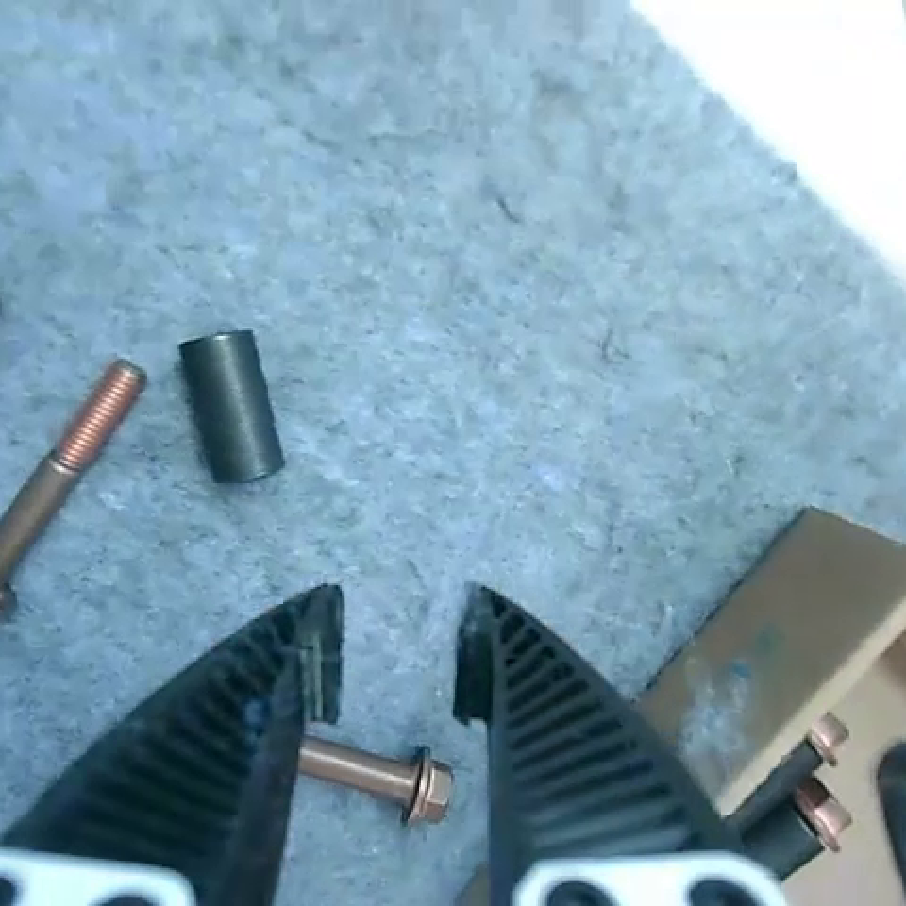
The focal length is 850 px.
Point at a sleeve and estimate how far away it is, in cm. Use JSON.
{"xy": [231, 402], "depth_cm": 19.7}
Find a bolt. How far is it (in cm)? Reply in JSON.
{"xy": [370, 771], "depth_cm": 22.1}
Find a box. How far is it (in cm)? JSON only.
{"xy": [784, 604], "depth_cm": 20.6}
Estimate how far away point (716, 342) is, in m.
0.218
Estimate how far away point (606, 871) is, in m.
0.074
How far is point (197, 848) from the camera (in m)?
0.080
